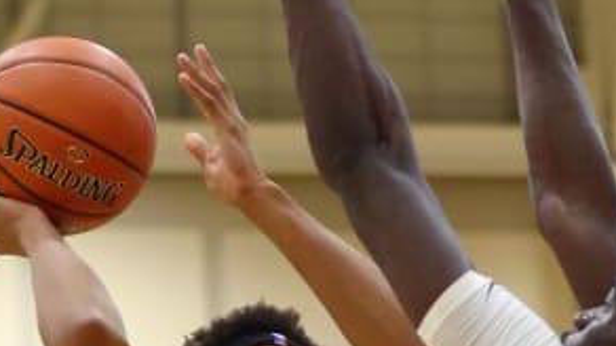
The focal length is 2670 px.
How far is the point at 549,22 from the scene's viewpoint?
4.64 metres

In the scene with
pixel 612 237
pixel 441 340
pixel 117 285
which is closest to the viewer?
pixel 441 340

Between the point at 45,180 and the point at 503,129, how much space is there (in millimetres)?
11906

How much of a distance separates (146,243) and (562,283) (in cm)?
259

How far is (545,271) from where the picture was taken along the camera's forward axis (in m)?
16.7

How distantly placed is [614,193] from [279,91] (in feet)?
40.5

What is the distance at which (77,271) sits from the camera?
4709 millimetres

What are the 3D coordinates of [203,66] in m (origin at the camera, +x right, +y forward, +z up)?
(-0.20, 5.05, 0.20)

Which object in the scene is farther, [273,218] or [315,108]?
[273,218]

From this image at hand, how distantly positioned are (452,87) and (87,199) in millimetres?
12243

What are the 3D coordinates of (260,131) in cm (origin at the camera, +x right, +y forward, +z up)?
(-29, 1637, 25)

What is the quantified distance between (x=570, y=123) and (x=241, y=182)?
2.33 ft

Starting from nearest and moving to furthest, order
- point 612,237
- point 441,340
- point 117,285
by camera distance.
point 441,340 < point 612,237 < point 117,285

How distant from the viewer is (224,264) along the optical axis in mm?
16520

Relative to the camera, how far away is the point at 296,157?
1644 cm

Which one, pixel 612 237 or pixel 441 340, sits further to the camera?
pixel 612 237

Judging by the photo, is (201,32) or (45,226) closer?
(45,226)

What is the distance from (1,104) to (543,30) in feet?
3.81

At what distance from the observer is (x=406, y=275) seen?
12.7 ft

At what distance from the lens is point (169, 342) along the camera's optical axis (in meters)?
16.3

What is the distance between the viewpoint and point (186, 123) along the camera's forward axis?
16654 mm

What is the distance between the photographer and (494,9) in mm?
17307

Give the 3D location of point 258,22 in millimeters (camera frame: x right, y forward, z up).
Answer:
(-316, 17028, 962)
